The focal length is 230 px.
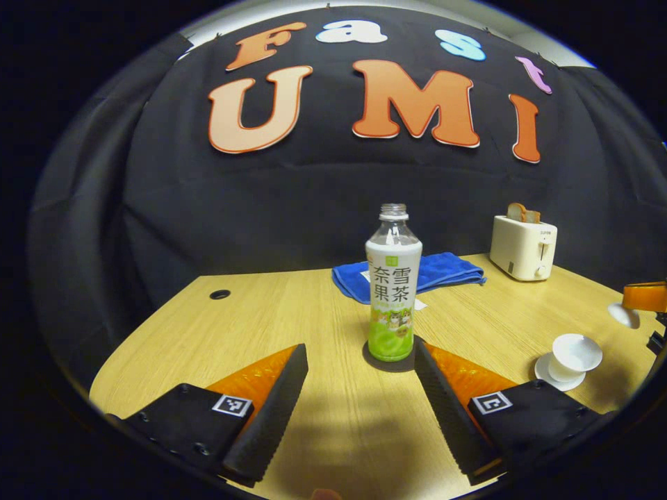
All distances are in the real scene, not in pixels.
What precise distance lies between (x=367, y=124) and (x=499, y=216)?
20.47 inches

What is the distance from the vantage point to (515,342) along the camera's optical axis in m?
0.22

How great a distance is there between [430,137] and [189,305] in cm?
78.4

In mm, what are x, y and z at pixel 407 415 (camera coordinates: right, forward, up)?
(65, 149, -184)

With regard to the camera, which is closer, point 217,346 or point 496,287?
point 217,346

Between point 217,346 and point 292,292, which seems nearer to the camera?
point 217,346

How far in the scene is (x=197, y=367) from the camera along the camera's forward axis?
0.24m

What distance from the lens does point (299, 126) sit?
19.55 inches

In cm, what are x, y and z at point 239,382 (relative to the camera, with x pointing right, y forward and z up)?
(-5.3, 9.0, -7.8)

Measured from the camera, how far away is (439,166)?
0.53 m

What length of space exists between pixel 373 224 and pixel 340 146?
0.833 ft

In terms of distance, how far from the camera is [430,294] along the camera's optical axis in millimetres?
415

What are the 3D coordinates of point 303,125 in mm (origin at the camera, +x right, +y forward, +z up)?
(-88, 497, 370)

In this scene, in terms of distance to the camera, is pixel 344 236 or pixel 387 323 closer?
pixel 387 323

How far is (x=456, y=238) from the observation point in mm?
608

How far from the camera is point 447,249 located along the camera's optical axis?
0.62m

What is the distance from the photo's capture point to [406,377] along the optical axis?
0.21 meters

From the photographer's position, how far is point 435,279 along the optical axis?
0.44 metres

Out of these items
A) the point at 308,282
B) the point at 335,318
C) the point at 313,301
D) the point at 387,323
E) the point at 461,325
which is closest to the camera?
the point at 387,323

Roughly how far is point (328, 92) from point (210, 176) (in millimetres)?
415

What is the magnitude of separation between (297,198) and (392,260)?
1.362 ft

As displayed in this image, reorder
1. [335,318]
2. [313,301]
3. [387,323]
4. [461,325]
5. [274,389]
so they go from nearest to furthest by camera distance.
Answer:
[274,389], [387,323], [461,325], [335,318], [313,301]

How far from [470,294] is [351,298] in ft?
0.82
